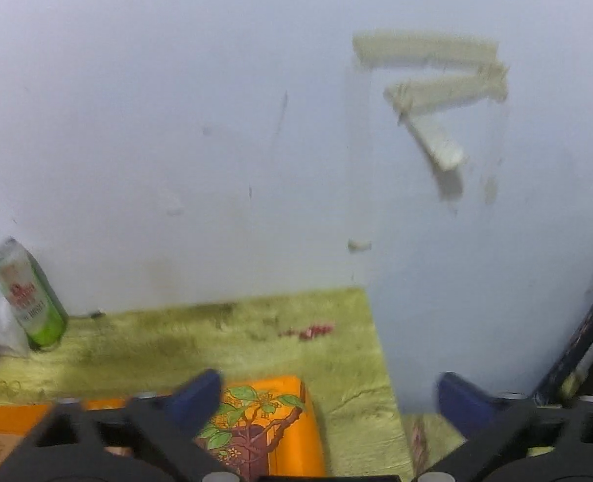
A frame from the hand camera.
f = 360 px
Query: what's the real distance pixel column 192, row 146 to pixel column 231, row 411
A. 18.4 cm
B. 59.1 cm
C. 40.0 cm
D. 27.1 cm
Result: D. 27.1 cm
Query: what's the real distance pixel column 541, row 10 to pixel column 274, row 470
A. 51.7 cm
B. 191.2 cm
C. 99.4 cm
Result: A. 51.7 cm
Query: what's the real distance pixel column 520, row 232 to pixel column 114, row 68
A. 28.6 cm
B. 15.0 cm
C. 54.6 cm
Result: C. 54.6 cm
